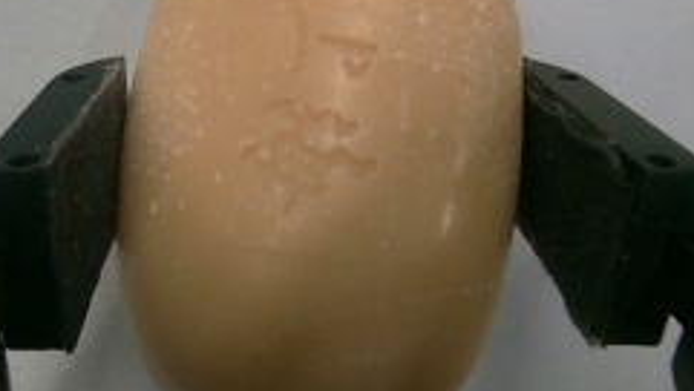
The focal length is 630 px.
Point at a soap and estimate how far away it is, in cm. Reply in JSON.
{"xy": [321, 156], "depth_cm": 7.8}
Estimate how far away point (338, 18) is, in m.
0.082
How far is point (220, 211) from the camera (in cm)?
7.9
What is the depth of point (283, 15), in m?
0.084
